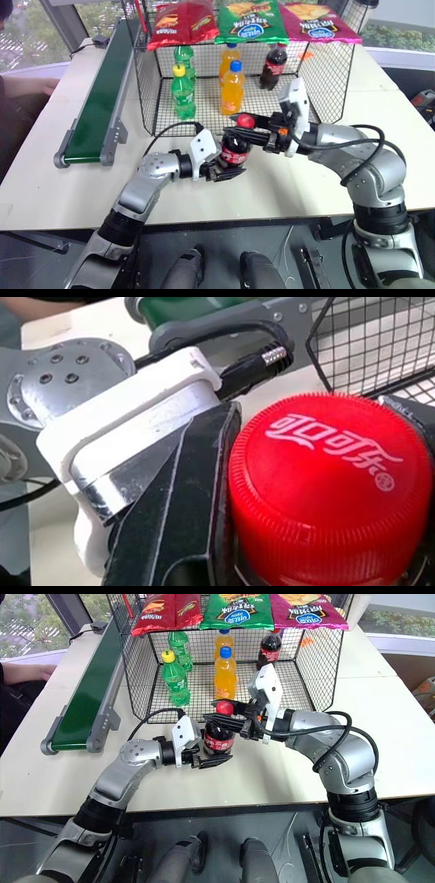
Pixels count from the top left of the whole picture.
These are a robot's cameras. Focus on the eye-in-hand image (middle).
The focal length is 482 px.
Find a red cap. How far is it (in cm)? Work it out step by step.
Location: (328, 493)
Endpoints: (232, 508), (429, 508)
Span in the image = 429 - 232 = 197 px
True span ~ 2.8 cm
Depth = focal length * true span / span in the image = 482 * 2.8 / 197 = 6.9 cm
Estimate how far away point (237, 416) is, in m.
0.088
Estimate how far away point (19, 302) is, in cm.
63.4
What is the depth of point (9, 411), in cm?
19.9
